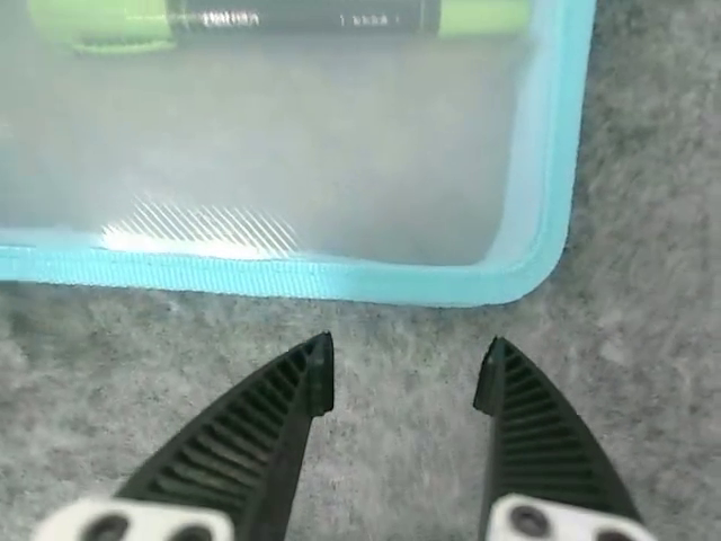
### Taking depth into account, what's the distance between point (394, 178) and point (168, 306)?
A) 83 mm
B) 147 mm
A

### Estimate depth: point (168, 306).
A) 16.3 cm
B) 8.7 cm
A

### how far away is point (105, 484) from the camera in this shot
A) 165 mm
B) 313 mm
A

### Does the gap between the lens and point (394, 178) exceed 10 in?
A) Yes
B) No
B

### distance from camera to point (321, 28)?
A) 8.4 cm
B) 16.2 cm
B

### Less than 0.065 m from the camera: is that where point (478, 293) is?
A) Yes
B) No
B

